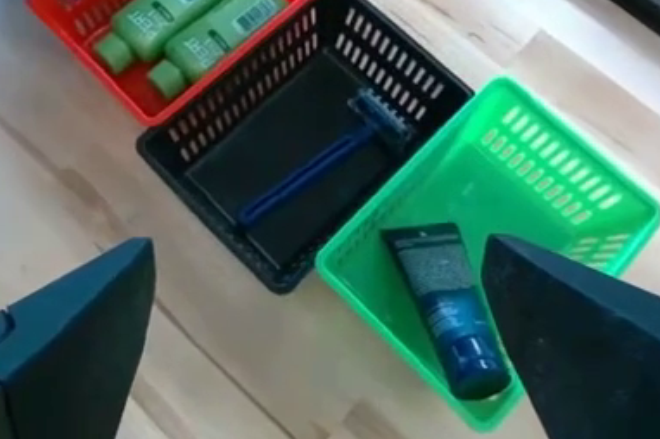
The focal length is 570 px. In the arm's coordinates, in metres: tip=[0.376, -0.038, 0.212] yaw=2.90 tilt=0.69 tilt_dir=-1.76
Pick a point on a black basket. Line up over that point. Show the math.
Black basket: pixel (265, 121)
Going straight down, the gripper lands at: (313, 335)
Error right in the picture ≈ -0.029 m
Error up in the picture ≈ 0.129 m
Picture right, in the arm's axes = (cos(yaw), sin(yaw)) = (cos(2.90), sin(2.90)) = (-0.971, 0.239)
Picture up, in the arm's axes = (-sin(yaw), cos(yaw)) = (-0.239, -0.971)
Move = error right × picture right + error up × picture up = -0.029 × (-0.971, 0.239) + 0.129 × (-0.239, -0.971) = (-0.003, -0.132) m
Goal = tip + move = (0.376, -0.038) + (-0.003, -0.132) = (0.373, -0.170) m
Distance to move = √((-0.003)² + (-0.132)²) = 0.132 m
Already lined up (within 0.02 m)? 0.132 ≥ 0.02, so no
